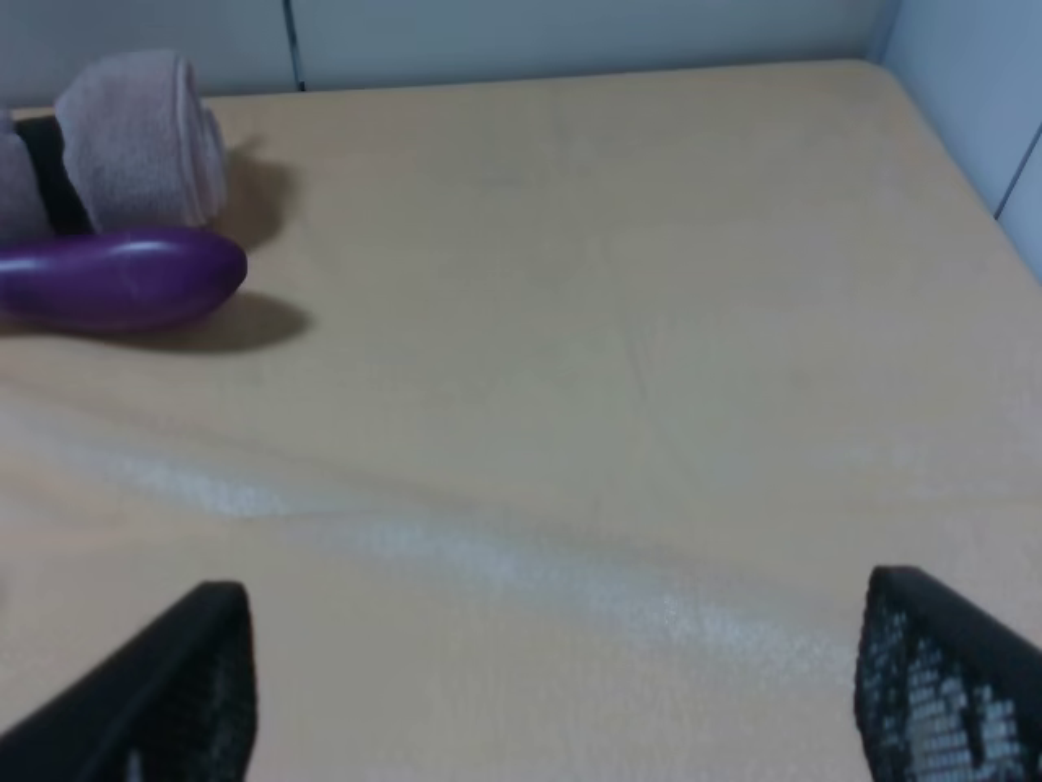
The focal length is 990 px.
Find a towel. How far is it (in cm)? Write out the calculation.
Position in the image: (140, 140)
Edges: (64, 156), (218, 130)
Span in pixels = sqrt((218 - 64)^2 + (156 - 130)^2) = 156 px
Actual span ≈ 7.9 cm
Distance = focal length * actual span / span in pixels = 990 * 7.9 / 156 = 50.1 cm
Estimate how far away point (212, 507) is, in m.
0.450
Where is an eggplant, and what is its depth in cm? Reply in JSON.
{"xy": [119, 281], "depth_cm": 48.3}
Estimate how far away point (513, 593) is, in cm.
42.0
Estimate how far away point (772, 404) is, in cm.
49.3
